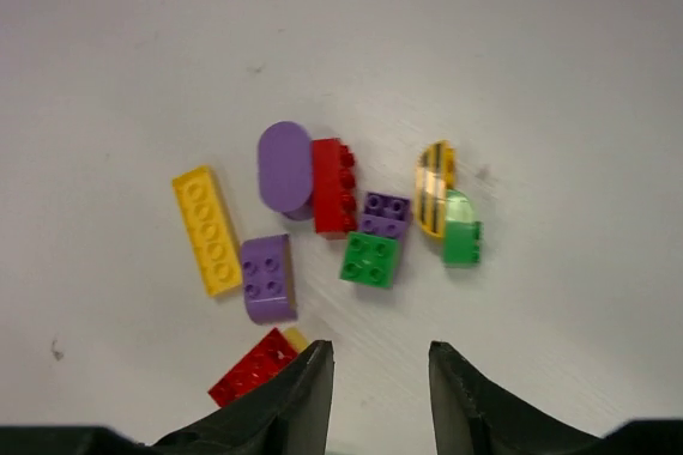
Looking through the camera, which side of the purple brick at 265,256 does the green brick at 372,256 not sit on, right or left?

left

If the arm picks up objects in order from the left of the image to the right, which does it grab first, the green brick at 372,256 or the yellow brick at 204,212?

the yellow brick

